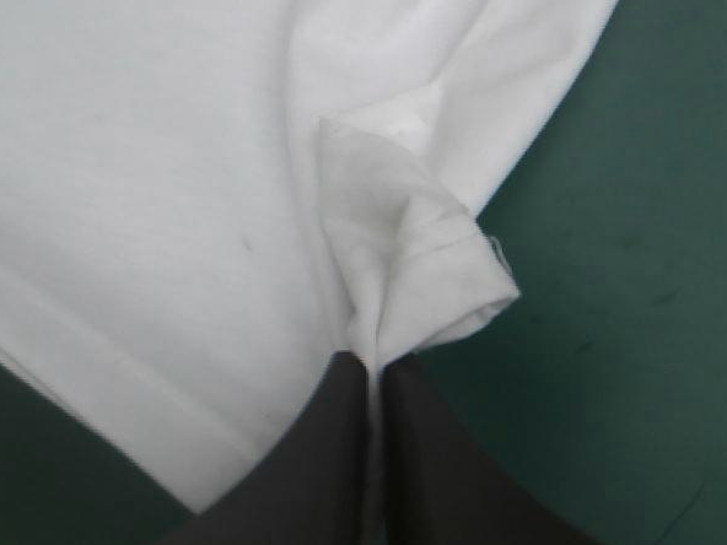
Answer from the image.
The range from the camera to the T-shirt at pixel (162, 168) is 23.9 centimetres.
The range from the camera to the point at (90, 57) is 24.7 centimetres.
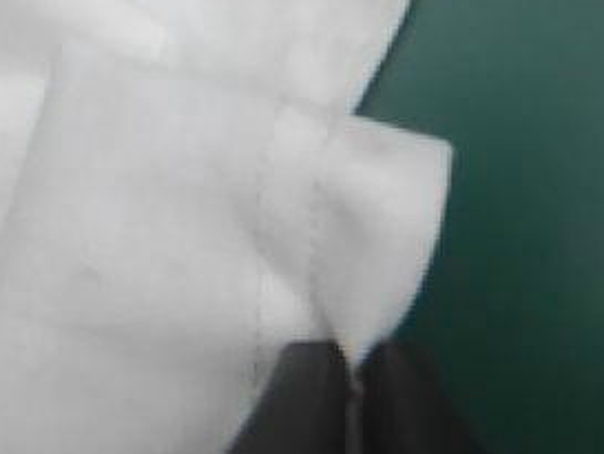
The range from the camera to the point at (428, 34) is 14.4 centimetres.
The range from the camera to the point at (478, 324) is 14.7 centimetres.
